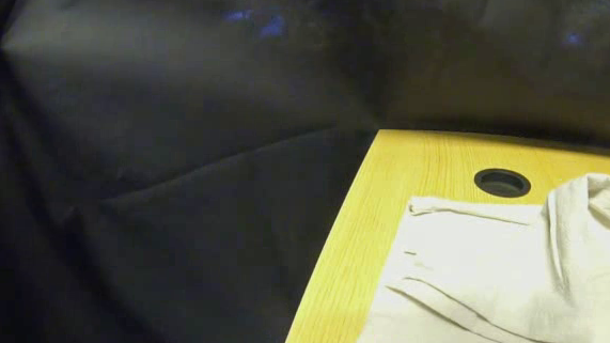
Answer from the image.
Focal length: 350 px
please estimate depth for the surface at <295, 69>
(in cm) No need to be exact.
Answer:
37 cm
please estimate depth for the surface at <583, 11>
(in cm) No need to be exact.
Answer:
23 cm
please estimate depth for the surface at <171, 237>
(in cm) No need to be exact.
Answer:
41 cm
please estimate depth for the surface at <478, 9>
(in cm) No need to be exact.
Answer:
28 cm
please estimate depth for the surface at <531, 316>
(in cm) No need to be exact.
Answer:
14 cm
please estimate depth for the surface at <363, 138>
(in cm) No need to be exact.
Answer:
43 cm
